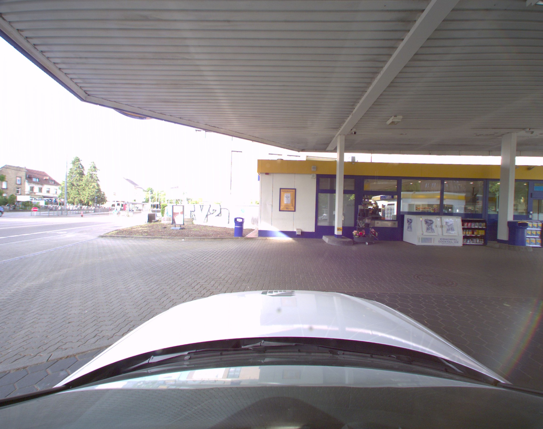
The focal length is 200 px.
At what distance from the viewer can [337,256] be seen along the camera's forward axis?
6.30 metres

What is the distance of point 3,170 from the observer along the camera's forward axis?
5655 centimetres

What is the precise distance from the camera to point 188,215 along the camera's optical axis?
63.3ft

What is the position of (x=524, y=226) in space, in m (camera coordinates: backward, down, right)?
(-7.79, 0.50, 9.56)

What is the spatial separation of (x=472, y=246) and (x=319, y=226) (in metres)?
5.95

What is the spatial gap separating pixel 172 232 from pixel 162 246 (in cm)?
291

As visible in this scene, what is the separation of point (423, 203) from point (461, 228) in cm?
630

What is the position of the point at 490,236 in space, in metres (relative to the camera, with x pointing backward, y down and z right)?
(-9.08, 1.03, 9.60)

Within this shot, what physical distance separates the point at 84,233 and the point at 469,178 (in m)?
22.0

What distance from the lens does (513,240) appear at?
7.84 metres

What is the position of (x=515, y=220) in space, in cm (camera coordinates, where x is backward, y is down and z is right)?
(-785, 27, 930)

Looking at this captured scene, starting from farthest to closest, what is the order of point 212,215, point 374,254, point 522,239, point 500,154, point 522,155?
point 212,215 > point 522,155 > point 500,154 > point 522,239 > point 374,254

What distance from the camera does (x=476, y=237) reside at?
8.66m

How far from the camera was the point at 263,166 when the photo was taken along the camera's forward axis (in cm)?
929

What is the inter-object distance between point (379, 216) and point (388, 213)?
105 cm

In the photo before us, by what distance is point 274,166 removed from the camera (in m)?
9.30

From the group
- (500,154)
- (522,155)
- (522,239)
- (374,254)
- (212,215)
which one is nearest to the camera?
(374,254)

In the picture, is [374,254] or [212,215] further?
[212,215]

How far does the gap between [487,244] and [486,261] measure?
3.59 meters

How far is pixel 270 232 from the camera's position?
30.9 ft

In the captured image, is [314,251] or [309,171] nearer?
[314,251]

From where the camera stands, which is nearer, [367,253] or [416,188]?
[367,253]

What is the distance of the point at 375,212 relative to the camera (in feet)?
35.4
